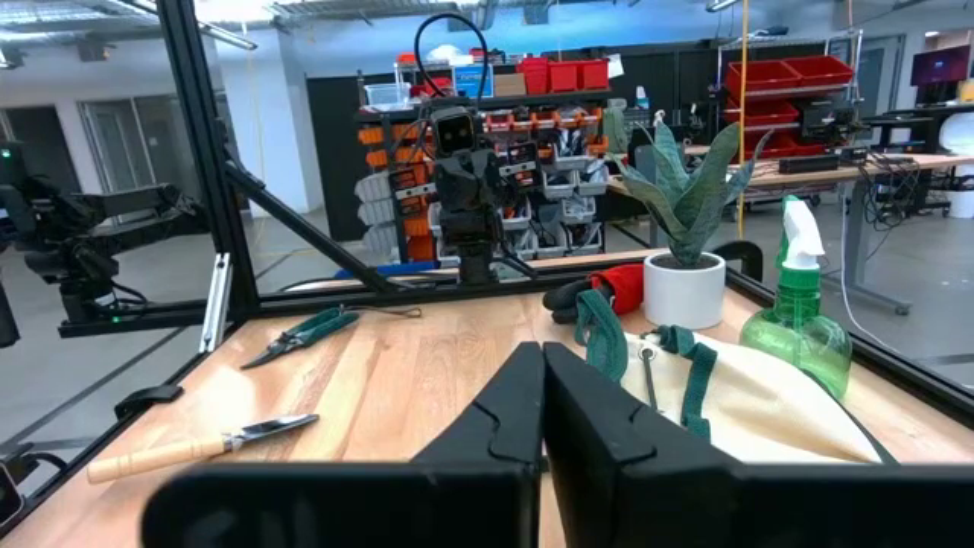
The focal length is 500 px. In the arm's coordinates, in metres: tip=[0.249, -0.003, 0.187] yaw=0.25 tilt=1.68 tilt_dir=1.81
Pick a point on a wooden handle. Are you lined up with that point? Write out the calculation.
Wooden handle: at (110, 469)
Spot straight below the gripper: below the image
Error right in the image: about -0.330 m
Error up in the image: about 0.234 m
Image right, in the arm's axes = (cos(yaw), sin(yaw)) = (cos(0.25), sin(0.25)) = (0.969, 0.247)
Image up, in the arm's axes = (-sin(yaw), cos(yaw)) = (-0.247, 0.969)
Move = error right * image right + error up * image up = -0.330 * (0.969, 0.247) + 0.234 * (-0.247, 0.969) = (-0.378, 0.145) m
Goal = tip + move = (0.249, -0.003) + (-0.378, 0.145) = (-0.129, 0.142) m
Distance to move = sqrt((-0.378)^2 + 0.145^2) = 0.405 m
Lined up (within 0.02 m)? 0.405 >= 0.02, so no
